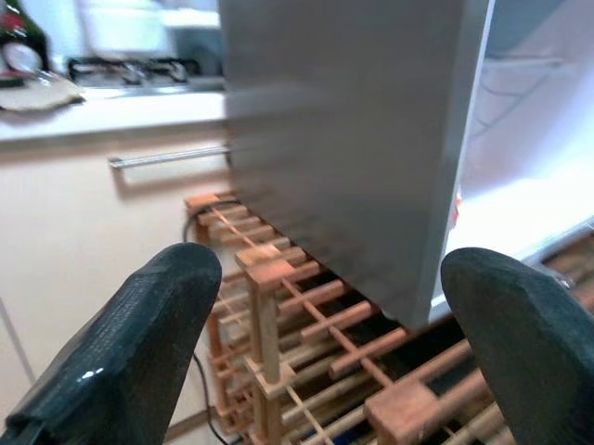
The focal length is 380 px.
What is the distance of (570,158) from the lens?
553mm

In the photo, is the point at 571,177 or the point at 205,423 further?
the point at 205,423

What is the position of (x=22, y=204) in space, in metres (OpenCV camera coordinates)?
(-0.384, -0.028, 0.518)

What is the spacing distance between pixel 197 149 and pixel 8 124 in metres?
0.25

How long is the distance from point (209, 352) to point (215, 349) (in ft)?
0.05

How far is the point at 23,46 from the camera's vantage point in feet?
2.40

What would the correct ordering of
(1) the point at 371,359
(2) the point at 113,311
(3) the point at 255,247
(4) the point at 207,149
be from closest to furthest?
(2) the point at 113,311 < (1) the point at 371,359 < (3) the point at 255,247 < (4) the point at 207,149

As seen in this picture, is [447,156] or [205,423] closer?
[447,156]

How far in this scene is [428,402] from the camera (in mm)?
290

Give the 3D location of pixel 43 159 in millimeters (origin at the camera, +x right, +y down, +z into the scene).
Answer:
(-351, -88, 511)

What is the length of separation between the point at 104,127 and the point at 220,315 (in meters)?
0.41

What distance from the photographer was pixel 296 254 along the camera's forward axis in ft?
1.62

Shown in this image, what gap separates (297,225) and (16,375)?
0.53 metres

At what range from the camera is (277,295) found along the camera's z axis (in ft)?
1.48

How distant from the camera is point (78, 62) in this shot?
0.81m

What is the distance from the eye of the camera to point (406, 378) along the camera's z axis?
1.032 feet

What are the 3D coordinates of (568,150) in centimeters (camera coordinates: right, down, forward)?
(39.8, -10.9, 55.3)

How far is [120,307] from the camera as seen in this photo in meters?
0.07

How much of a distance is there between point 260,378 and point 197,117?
403mm

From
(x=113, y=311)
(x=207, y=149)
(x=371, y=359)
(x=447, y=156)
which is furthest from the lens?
(x=207, y=149)

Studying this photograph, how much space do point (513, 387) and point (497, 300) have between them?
1.7 cm

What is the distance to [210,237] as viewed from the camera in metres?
0.67

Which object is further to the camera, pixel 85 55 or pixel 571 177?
pixel 85 55
